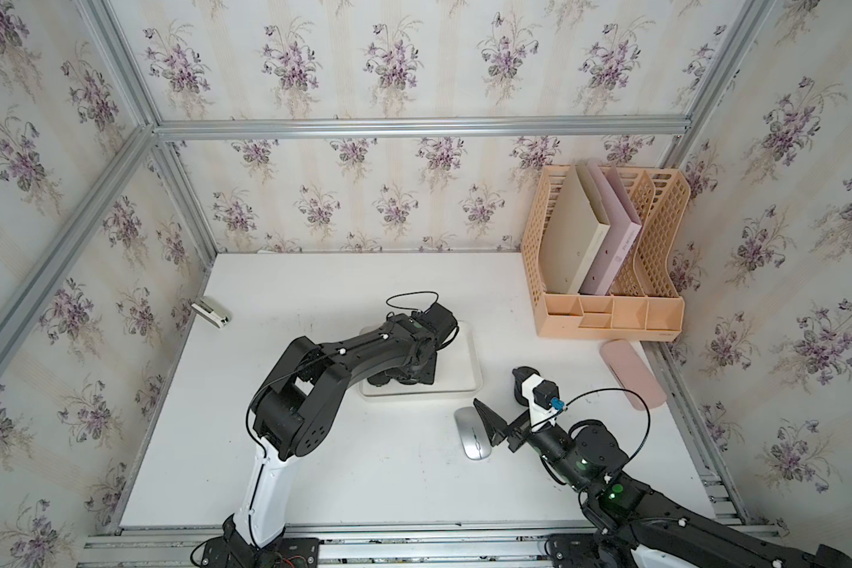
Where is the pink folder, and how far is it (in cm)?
(623, 232), 88.2 cm
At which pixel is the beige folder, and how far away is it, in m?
(573, 231), 1.018 m
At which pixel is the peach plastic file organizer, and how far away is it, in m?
(644, 301), 1.015 m
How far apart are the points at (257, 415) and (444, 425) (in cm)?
46.4
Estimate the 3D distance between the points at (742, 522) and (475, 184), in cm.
90.5
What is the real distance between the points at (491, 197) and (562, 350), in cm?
43.6
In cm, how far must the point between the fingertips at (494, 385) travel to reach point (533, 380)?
11.4
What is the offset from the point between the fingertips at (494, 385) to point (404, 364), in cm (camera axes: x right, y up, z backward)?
-16.0, 4.9, 7.0
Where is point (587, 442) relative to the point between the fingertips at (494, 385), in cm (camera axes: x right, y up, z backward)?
9.5, -4.5, 16.1
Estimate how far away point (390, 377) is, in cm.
87.1
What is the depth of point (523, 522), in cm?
79.1
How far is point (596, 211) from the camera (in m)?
0.89
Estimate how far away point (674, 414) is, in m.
0.93
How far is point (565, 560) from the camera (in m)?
0.74
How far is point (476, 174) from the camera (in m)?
1.10
